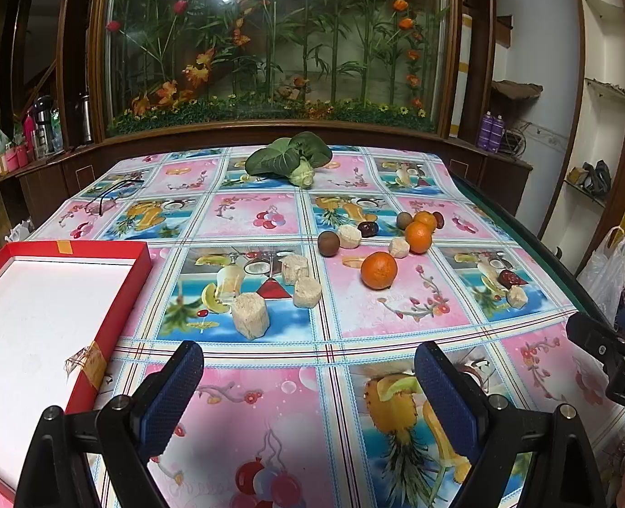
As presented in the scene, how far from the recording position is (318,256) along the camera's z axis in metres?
0.282

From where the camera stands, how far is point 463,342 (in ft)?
0.646

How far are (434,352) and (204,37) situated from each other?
1.423 m

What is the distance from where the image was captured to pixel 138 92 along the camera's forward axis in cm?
100.9

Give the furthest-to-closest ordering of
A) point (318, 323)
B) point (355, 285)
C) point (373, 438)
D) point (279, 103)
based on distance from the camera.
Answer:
point (279, 103) > point (355, 285) > point (318, 323) > point (373, 438)

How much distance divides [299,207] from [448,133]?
4.134 ft

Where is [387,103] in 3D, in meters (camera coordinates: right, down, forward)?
(0.377, -0.758, 1.228)

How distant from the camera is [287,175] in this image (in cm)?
43.8

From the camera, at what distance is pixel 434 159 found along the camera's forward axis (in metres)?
0.561

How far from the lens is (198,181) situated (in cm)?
45.4

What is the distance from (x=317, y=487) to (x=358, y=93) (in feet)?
4.692

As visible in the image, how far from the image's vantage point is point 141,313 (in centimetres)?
20.0

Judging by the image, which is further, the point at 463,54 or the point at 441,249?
the point at 463,54

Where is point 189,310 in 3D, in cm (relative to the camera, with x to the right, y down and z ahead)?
(-10.0, 4.5, 21.0)

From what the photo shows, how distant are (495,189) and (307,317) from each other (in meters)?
1.481

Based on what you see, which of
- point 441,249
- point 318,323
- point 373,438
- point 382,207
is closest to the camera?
point 373,438

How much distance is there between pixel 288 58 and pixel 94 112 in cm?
98.7

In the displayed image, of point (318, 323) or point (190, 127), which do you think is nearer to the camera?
point (318, 323)

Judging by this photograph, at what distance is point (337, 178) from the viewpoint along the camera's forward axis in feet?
1.593

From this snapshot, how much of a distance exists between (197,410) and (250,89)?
132.1cm

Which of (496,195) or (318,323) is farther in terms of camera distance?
(496,195)

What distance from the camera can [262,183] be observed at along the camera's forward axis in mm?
447

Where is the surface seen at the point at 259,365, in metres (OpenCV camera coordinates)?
(-0.035, 0.074, 0.175)
